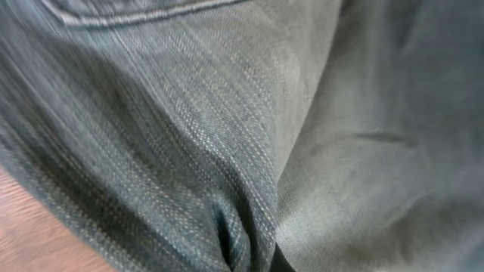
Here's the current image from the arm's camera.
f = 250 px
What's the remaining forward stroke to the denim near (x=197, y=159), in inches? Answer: 2.8
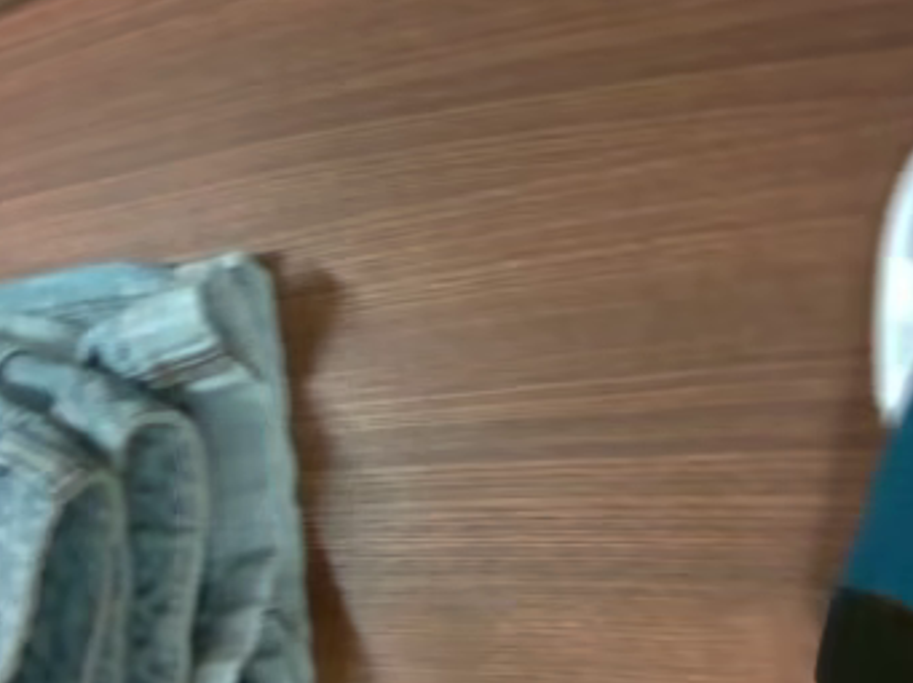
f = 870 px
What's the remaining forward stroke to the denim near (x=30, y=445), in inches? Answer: 6.8
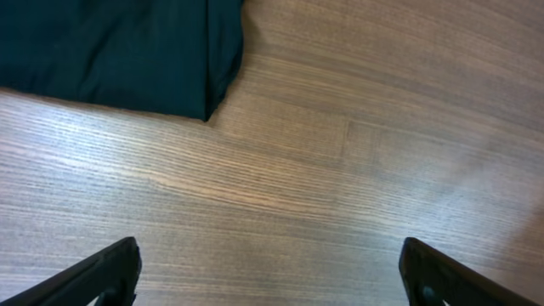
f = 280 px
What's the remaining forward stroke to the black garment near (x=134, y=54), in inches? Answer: 5.1
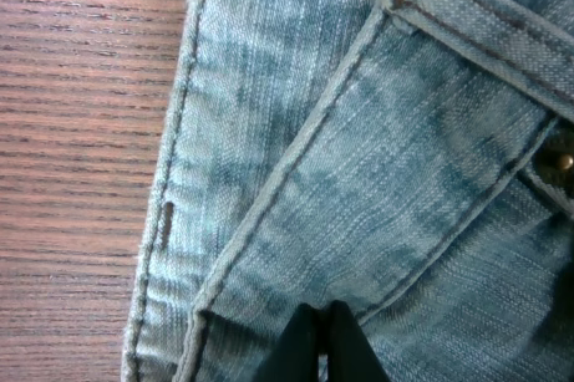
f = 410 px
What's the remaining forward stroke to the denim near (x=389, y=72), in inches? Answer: 0.3
